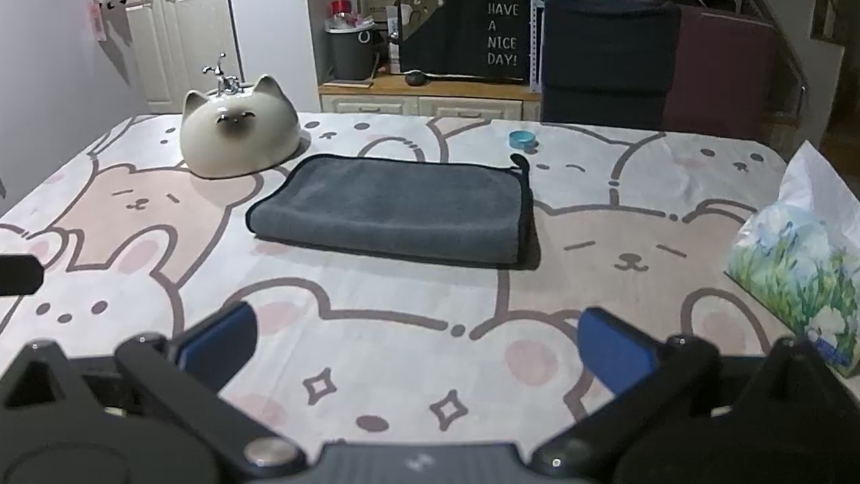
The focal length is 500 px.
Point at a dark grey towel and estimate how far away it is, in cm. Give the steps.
Position in the image: (446, 212)
Opposite edges: (248, 210), (532, 210)
Size in the image = 532 − 248 = 284 px
Physical size ≈ 31.0 cm
Distance from the camera = focal length × physical size / size in the image = 500 × 31.0 / 284 = 54.6 cm
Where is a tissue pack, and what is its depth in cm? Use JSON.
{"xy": [784, 258], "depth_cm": 36.3}
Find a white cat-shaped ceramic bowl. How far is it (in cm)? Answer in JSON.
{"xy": [242, 128], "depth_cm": 63.2}
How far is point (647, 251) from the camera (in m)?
0.48
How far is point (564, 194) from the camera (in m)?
0.58
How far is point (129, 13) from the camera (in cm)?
238.5
